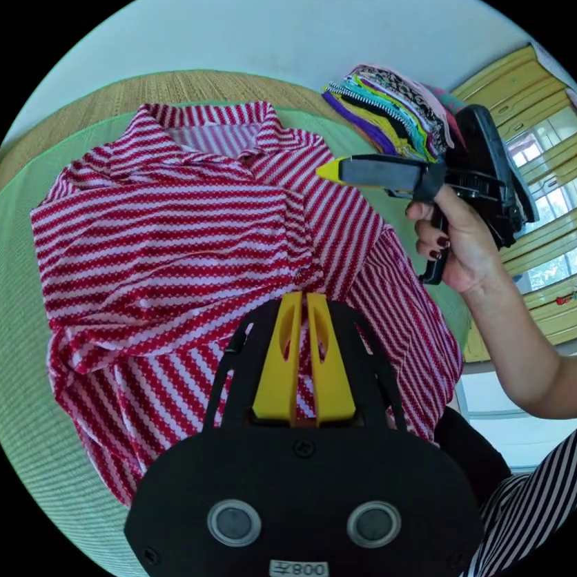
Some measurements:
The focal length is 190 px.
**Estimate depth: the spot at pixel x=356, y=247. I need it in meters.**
0.302

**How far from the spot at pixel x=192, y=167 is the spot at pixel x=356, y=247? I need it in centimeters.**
28.3

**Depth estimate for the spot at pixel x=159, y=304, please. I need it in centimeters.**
17.4

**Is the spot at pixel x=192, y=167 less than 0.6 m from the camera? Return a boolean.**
true

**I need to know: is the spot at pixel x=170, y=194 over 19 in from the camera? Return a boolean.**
false

